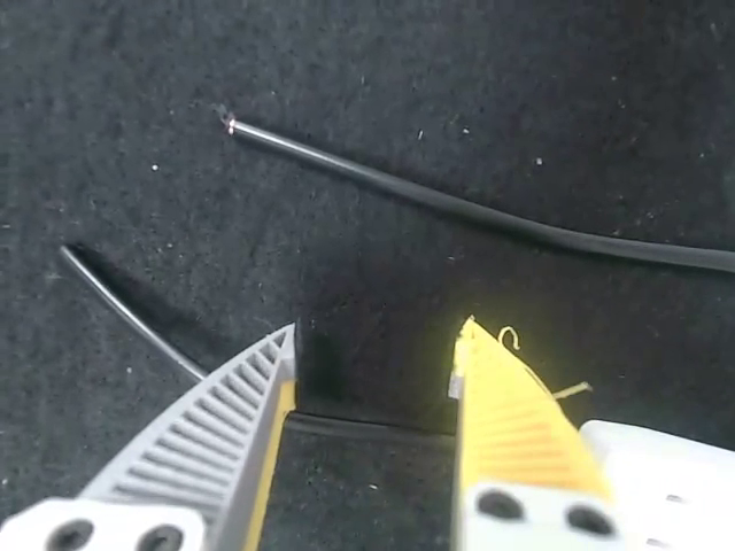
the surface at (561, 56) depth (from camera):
5.0 inches
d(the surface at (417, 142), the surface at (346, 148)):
0.7 inches
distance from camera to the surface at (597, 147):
5.1 inches
